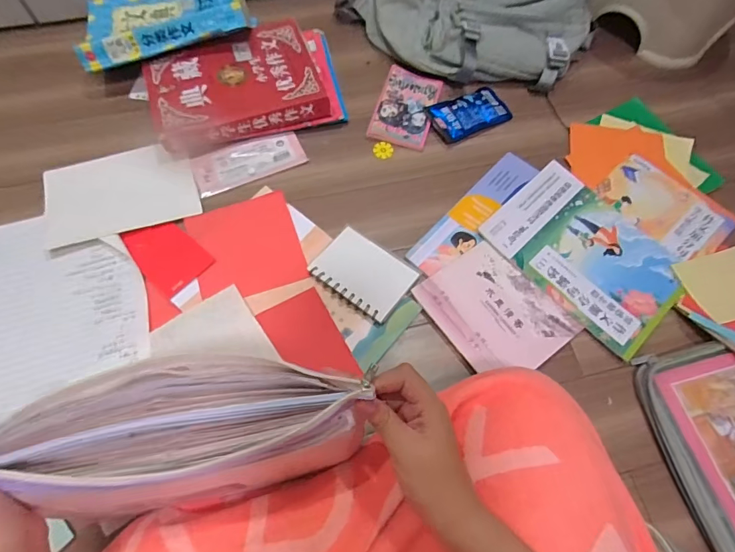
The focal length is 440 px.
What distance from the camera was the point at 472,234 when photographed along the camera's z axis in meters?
0.634

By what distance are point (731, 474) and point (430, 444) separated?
0.412 meters

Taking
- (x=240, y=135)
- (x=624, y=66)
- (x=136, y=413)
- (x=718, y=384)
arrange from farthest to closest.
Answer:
(x=624, y=66), (x=240, y=135), (x=718, y=384), (x=136, y=413)

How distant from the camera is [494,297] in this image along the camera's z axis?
23.56 inches

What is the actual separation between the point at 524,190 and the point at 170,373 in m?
0.544

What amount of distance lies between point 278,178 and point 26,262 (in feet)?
1.178

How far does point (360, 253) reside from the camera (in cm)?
60.5

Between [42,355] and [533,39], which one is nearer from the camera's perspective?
[42,355]

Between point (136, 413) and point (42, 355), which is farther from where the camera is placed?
point (42, 355)

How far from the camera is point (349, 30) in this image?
82.9cm

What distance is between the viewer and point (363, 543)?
1.296 ft

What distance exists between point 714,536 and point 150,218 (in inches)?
31.43

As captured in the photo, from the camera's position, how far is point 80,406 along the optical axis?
1.111ft

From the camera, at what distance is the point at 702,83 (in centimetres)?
84.7

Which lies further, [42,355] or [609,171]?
[609,171]

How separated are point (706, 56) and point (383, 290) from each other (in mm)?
779

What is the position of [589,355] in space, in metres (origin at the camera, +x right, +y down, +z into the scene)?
(0.289, 0.103, 0.574)

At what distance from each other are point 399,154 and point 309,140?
0.477 ft

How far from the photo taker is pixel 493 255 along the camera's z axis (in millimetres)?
622

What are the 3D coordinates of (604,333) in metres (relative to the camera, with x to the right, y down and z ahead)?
(0.312, 0.076, 0.580)

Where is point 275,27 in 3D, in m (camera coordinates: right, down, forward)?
(-0.156, -0.422, 0.748)

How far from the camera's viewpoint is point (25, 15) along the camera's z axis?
2.515ft

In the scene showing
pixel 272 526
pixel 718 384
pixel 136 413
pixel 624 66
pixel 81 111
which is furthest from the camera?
pixel 624 66
